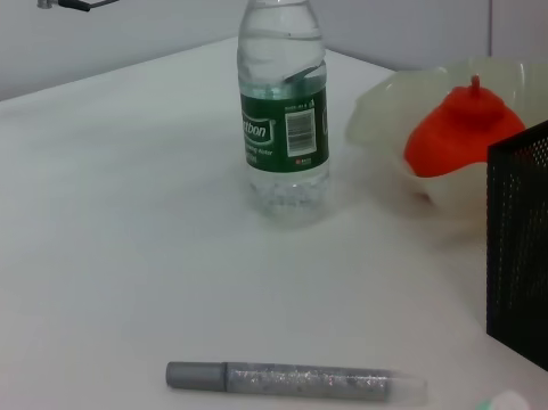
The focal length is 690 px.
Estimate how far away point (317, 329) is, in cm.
39.2
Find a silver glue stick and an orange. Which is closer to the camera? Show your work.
Silver glue stick: pixel (297, 382), depth ≈ 34.4 cm
Orange: pixel (457, 131), depth ≈ 47.9 cm
Depths: 34.4 < 47.9
Answer: silver glue stick
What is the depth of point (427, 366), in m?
0.354
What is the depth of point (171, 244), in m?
0.500
